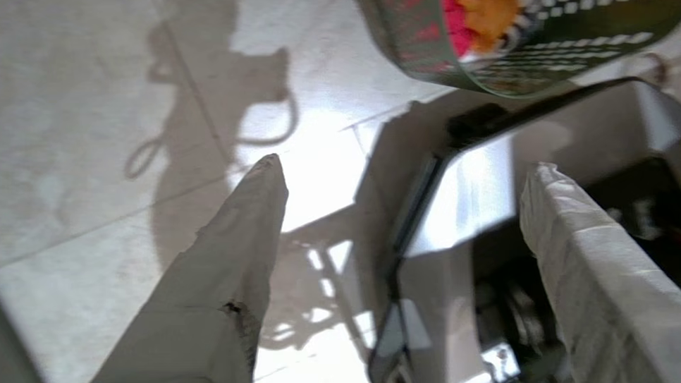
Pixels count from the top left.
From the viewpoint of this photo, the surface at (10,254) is 69 cm away.
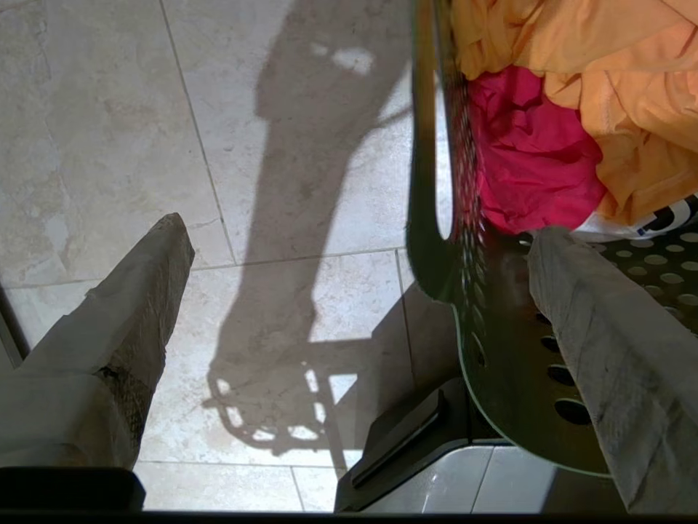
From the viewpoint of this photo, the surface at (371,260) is 57 cm away.
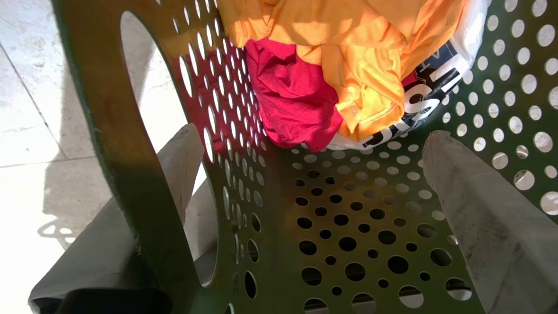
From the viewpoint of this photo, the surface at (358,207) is 29 cm away.
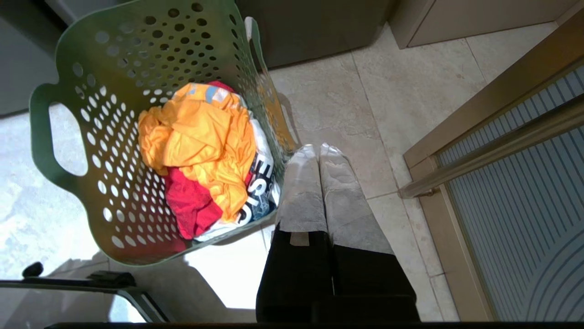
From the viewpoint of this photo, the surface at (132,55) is 52 cm away.
